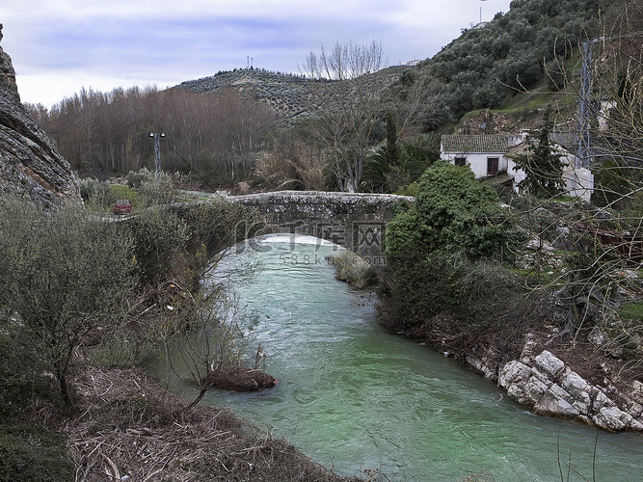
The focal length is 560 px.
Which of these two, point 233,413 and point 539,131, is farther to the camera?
point 539,131

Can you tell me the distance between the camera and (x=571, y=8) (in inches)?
1515

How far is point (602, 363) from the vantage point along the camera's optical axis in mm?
10398

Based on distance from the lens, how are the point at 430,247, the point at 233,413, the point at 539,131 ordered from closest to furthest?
the point at 233,413
the point at 430,247
the point at 539,131

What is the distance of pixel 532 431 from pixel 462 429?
119cm

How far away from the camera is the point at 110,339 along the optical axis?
10108mm

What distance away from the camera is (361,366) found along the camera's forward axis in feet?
40.8

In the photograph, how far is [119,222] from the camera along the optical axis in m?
12.0

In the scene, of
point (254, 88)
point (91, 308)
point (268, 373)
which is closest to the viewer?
point (91, 308)

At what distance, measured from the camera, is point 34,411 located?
713 cm

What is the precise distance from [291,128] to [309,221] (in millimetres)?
30033

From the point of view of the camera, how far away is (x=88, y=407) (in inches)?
310

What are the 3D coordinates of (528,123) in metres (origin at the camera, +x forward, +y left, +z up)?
(32.70, -12.03, 6.80)

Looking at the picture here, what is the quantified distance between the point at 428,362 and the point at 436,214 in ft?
12.7

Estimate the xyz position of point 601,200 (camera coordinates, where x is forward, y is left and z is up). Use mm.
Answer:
(16999, -8409, 1235)

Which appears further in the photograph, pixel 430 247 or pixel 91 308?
pixel 430 247

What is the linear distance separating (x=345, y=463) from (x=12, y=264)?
5.42 metres

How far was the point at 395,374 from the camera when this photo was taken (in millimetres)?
12088

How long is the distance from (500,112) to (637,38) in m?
24.8

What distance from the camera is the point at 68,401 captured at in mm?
7639

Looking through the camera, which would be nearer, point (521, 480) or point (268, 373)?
point (521, 480)

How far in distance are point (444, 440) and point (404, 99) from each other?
30110 mm

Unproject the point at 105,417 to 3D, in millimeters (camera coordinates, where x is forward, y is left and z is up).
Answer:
(7690, 3002, -2458)
